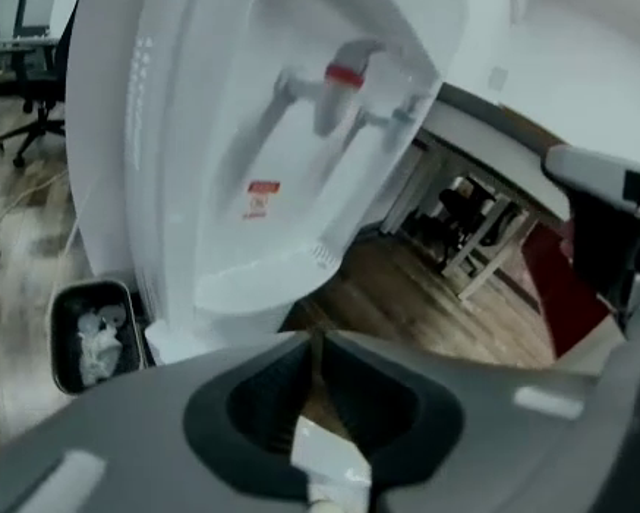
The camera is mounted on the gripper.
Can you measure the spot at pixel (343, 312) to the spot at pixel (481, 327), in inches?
approximately 37.5 in
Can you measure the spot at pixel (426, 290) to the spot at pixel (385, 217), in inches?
approximately 21.0 in
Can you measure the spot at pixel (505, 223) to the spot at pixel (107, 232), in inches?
approximately 75.3 in
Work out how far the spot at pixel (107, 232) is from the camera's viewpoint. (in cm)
approximately 28.9 cm
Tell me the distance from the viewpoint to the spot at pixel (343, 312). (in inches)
approximately 32.9 in
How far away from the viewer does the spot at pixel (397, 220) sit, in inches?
approximately 56.5 in
